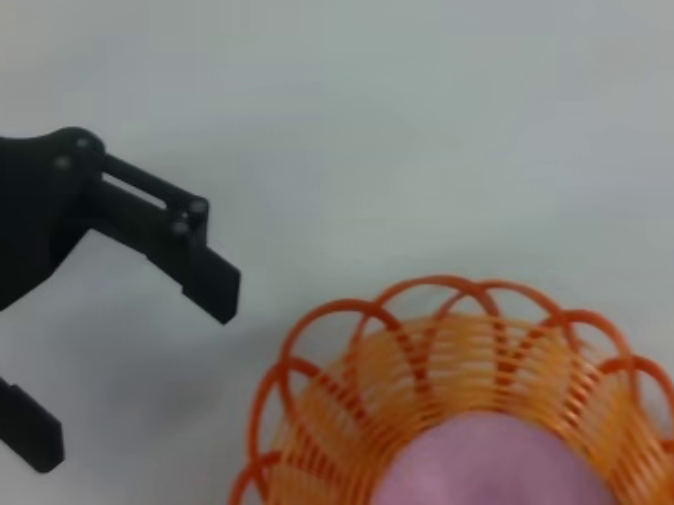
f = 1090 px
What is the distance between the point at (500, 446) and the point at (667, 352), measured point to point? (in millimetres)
109 mm
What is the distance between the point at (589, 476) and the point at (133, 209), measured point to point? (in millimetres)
154 mm
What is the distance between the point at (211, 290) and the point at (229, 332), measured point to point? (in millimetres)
82 mm
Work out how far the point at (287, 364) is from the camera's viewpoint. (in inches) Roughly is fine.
13 in
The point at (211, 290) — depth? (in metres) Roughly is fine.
0.33 m
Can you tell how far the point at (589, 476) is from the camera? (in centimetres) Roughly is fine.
27 cm
